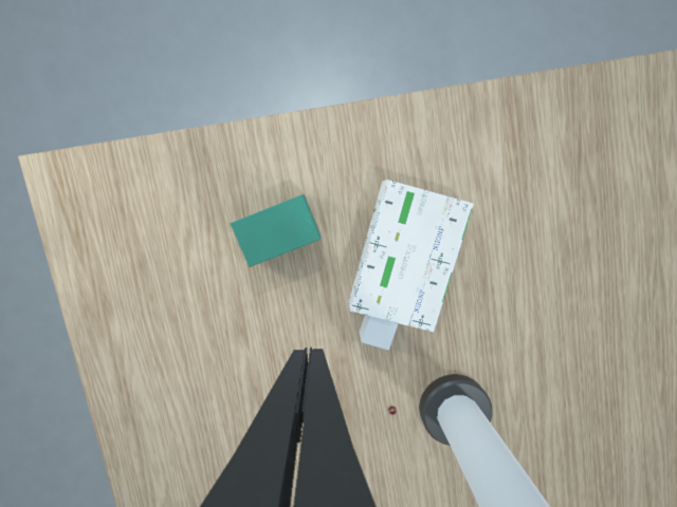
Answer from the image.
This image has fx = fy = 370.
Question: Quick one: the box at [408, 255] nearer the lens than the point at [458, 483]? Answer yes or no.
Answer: Yes.

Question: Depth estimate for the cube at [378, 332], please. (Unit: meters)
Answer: 0.433 m.

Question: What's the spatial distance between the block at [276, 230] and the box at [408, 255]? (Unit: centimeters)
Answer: 15.0 cm.

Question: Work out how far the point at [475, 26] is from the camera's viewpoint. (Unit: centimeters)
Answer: 129.1 cm.

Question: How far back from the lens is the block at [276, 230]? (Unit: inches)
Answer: 16.1 in.

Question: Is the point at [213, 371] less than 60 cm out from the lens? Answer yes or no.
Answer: Yes.

